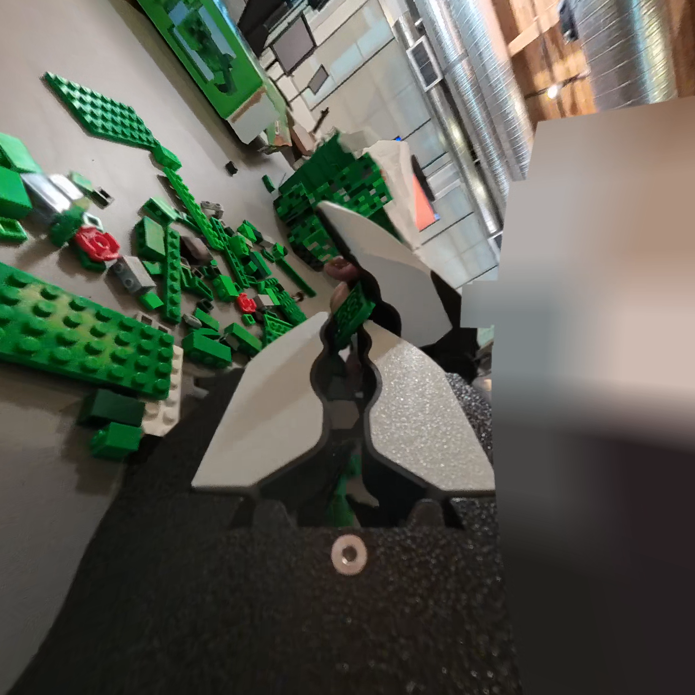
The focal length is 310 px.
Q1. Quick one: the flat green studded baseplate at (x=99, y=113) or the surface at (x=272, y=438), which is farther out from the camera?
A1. the flat green studded baseplate at (x=99, y=113)

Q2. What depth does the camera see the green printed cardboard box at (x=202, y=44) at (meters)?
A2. Estimated at 0.373 meters.

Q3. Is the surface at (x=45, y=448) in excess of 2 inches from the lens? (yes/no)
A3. yes

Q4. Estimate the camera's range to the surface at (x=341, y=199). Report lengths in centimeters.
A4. It's roughly 39.5 centimeters from the lens.

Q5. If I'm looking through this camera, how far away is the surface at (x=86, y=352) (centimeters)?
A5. Somewhere near 10.4 centimeters.

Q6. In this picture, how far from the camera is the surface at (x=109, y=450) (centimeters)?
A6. The camera is 9.8 centimeters from the surface at (x=109, y=450).

